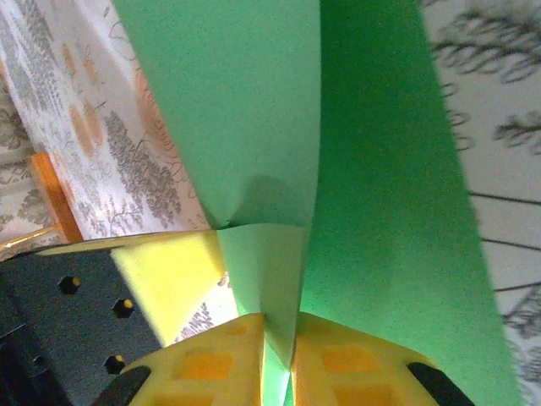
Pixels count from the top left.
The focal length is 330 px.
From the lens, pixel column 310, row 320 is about 8.2 cm away.
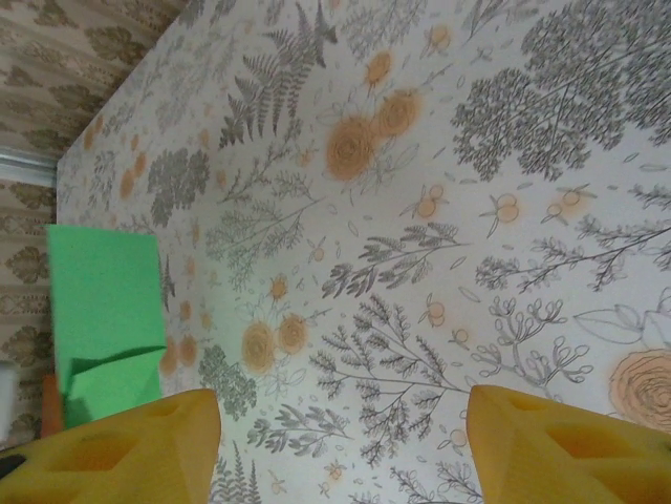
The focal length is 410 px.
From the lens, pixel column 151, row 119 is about 49.6 cm away.
